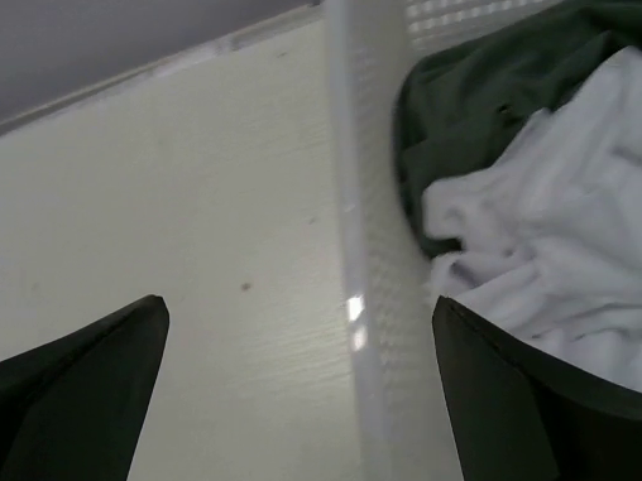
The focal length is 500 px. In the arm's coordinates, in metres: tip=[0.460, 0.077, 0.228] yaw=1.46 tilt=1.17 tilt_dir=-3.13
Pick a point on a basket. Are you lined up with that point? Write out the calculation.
Basket: at (402, 1)
Spot straight below the gripper: (385, 350)
Offset right in the image: about 0.021 m
Offset up in the image: about 0.233 m
Image right, in the arm's axes = (cos(yaw), sin(yaw)) = (cos(1.46), sin(1.46)) = (0.111, 0.994)
Image up, in the arm's axes = (-sin(yaw), cos(yaw)) = (-0.994, 0.111)
Move = offset right * image right + offset up * image up = 0.021 * (0.111, 0.994) + 0.233 * (-0.994, 0.111) = (-0.229, 0.047) m
Target = tip + move = (0.460, 0.077) + (-0.229, 0.047) = (0.231, 0.124) m
Distance to move = sqrt((-0.229)^2 + 0.047^2) = 0.234 m
Lined up (within 0.02 m)? 0.234 >= 0.02, so no
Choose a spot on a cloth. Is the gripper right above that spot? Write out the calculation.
Cloth: at (469, 96)
Spot straight below the gripper: (385, 350)
Offset right in the image: about 0.060 m
Offset up in the image: about 0.155 m
Image right, in the arm's axes = (cos(yaw), sin(yaw)) = (cos(1.46), sin(1.46)) = (0.111, 0.994)
Image up, in the arm's axes = (-sin(yaw), cos(yaw)) = (-0.994, 0.111)
Move = offset right * image right + offset up * image up = 0.060 * (0.111, 0.994) + 0.155 * (-0.994, 0.111) = (-0.147, 0.077) m
Target = tip + move = (0.460, 0.077) + (-0.147, 0.077) = (0.313, 0.154) m
Distance to move = sqrt((-0.147)^2 + 0.077^2) = 0.166 m
Lined up (within 0.02 m)? 0.166 >= 0.02, so no
